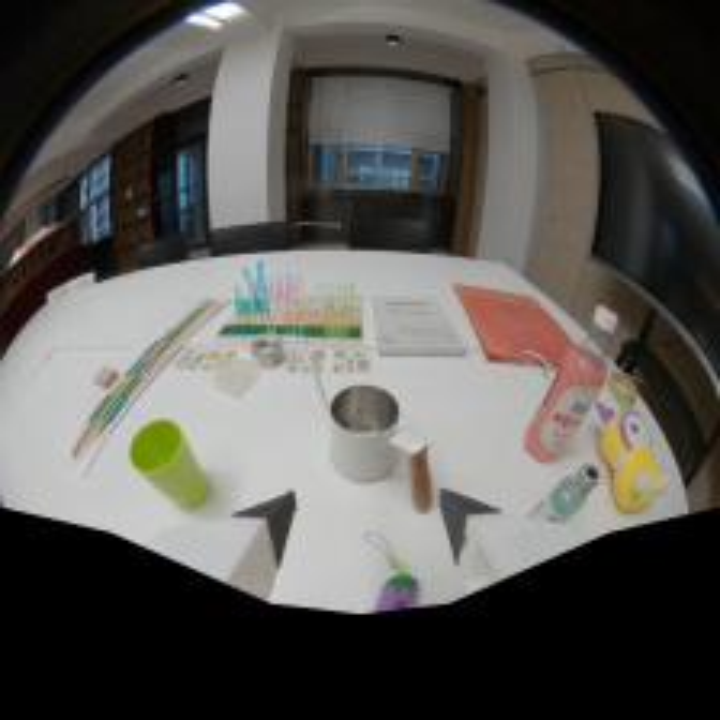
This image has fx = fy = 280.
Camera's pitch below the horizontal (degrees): 36 degrees
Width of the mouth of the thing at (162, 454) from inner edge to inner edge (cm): 6.9 cm
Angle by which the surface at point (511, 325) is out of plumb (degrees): 89 degrees
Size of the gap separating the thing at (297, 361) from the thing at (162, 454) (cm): 22.6 cm
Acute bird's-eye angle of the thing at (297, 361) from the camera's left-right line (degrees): 3 degrees
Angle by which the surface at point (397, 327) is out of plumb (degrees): 89 degrees
